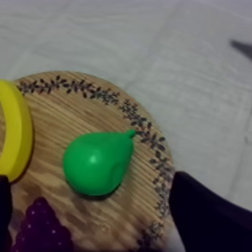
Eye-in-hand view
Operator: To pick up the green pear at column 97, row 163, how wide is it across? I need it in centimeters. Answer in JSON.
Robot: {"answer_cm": 7.5}
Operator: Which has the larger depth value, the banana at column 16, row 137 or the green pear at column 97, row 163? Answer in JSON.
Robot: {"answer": "banana"}
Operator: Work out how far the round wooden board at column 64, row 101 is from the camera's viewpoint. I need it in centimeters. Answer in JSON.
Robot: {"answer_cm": 35.9}
